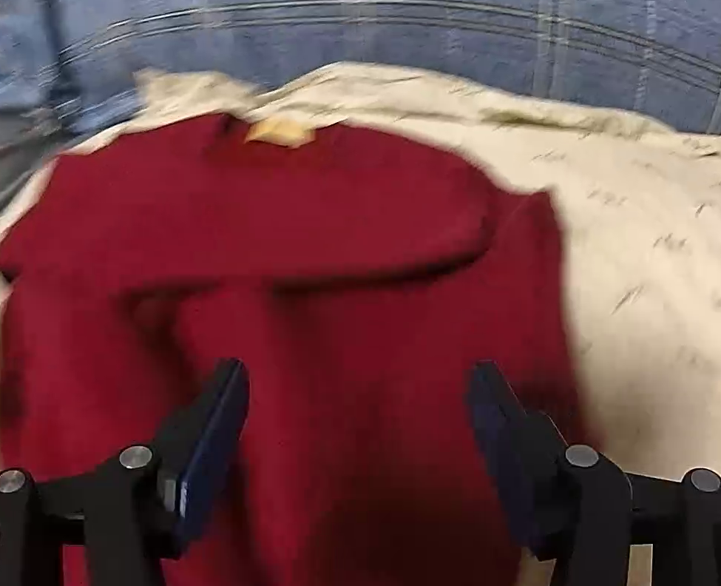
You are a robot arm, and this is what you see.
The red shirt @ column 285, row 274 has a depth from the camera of 0.249 meters.
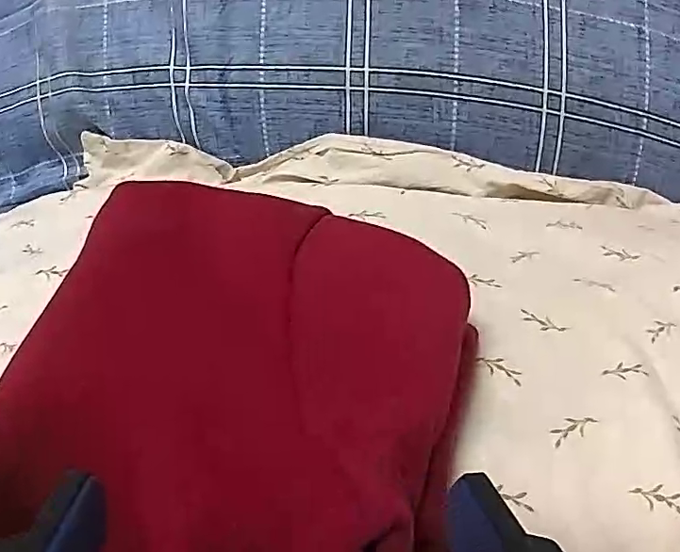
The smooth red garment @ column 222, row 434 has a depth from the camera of 0.195 meters.
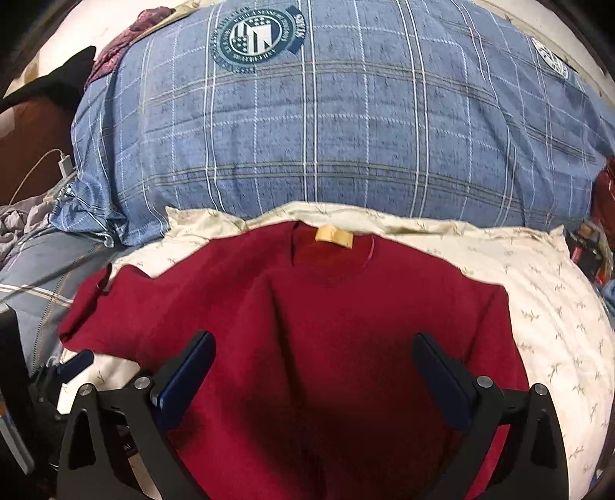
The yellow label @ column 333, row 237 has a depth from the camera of 0.295 meters.
